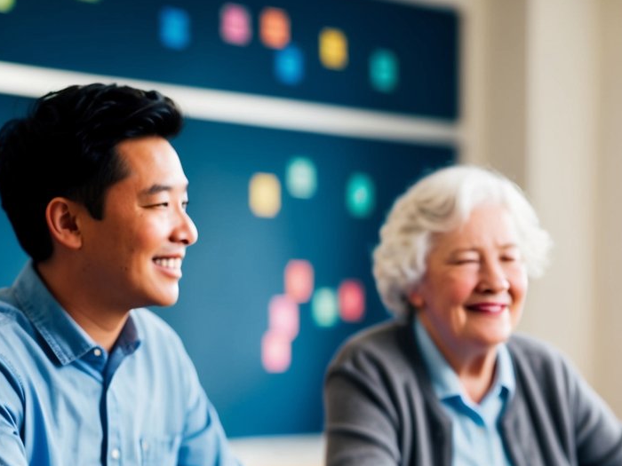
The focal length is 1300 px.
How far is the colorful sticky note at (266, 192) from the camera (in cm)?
478.9
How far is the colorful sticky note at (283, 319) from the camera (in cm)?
486.3
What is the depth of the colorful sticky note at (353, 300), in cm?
510.2
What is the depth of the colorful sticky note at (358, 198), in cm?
509.4
